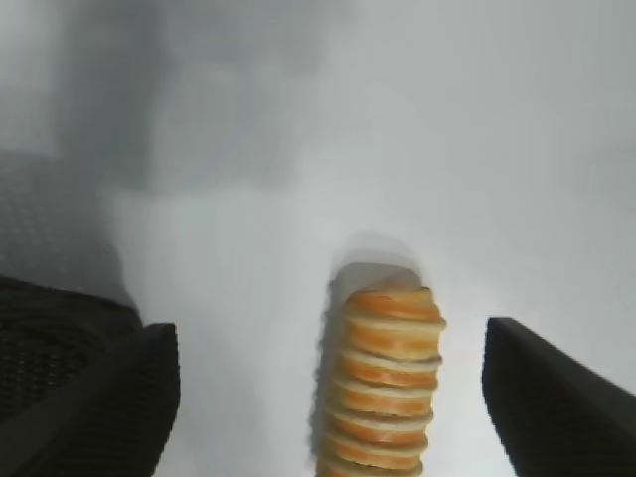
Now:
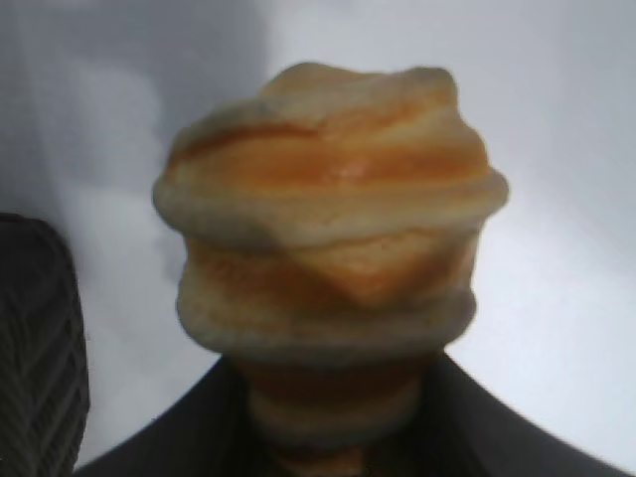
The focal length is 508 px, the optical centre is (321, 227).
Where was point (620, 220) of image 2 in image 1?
[590, 358]
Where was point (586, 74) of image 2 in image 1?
[562, 229]
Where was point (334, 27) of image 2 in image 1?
[350, 173]
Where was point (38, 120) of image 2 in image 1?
[86, 228]
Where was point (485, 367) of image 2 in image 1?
out of view
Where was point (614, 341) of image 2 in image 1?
out of view
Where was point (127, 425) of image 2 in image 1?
out of view
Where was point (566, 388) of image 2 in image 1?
out of view
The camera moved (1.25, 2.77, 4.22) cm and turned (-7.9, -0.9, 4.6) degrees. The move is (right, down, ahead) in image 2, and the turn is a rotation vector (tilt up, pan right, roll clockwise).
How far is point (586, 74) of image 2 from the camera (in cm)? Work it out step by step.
Same point in image 1: (562, 229)
Lens distortion: small
Without the rotation = (562, 229) rotated by (7.9, 0.9, -4.6) degrees = (571, 138)
Disparity in y = 138 - 74 = 64 px
Pixels from centre = 138 - 227 = -89 px
Depth = (focal length * move down - pixels from centre * move ahead) / disparity = (508 * 2.77 - (-89) * 4.22) / 64 = (1407.16 - (-375.58)) / 64 = 1782.74 / 64 = 27.9 cm
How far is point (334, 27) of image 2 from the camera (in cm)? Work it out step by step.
Same point in image 1: (350, 173)
Lens distortion: small
Without the rotation = (350, 173) rotated by (7.9, 0.9, -4.6) degrees = (351, 98)
Disparity in y = 98 - 27 = 71 px
Pixels from centre = 98 - 227 = -129 px
Depth = (focal length * move down - pixels from centre * move ahead) / disparity = (508 * 2.77 - (-129) * 4.22) / 71 = (1407.16 - (-544.38)) / 71 = 1951.54 / 71 = 27.5 cm
